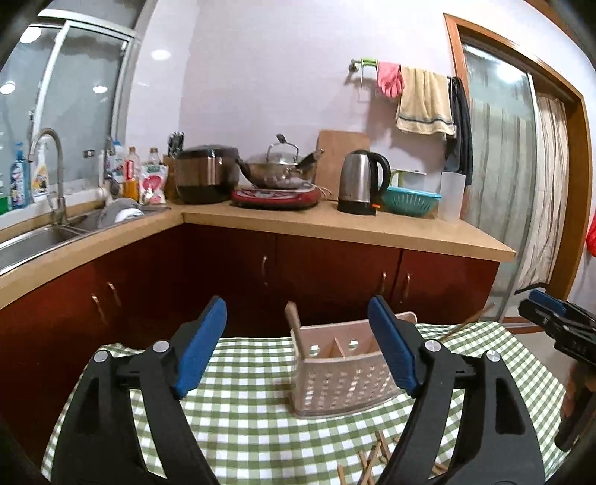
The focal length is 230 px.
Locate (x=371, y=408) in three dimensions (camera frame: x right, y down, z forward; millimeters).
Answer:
(116, 267, 281)

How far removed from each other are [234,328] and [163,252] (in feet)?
1.296

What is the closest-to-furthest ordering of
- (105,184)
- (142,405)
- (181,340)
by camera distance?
(181,340)
(142,405)
(105,184)

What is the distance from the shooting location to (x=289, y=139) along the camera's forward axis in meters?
1.122

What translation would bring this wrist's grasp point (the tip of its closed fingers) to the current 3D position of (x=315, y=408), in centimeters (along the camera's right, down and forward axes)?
(2.4, 20.1, 13.0)

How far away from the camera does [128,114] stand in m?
0.838

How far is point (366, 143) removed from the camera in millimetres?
1014

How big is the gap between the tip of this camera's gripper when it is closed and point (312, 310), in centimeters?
61.3

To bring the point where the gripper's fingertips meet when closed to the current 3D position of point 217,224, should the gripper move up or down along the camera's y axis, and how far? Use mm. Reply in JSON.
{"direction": "up", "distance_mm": 87}

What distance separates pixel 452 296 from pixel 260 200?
70.5cm

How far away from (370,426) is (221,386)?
0.248 meters

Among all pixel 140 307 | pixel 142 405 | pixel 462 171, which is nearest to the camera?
pixel 142 405

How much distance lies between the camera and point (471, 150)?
2.649ft

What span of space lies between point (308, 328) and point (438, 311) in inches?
22.22

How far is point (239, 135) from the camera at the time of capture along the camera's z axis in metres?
1.176

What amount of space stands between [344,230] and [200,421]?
54.4cm

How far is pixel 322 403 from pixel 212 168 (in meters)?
0.844

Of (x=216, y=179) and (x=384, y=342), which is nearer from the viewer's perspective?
(x=384, y=342)

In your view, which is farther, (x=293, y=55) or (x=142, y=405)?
(x=293, y=55)

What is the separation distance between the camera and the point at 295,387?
0.839 feet

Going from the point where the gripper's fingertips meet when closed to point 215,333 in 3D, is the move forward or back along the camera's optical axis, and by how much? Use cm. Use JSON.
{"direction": "back", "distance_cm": 3.3}

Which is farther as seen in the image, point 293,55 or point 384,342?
point 293,55

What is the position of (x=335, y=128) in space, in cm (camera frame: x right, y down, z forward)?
(18.5, -57.0, 105.3)

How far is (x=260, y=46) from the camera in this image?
0.985m

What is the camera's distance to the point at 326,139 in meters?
1.055

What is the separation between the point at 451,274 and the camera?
57.1 centimetres

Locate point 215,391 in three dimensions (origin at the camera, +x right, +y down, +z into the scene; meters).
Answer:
(-0.136, 0.247, 0.300)
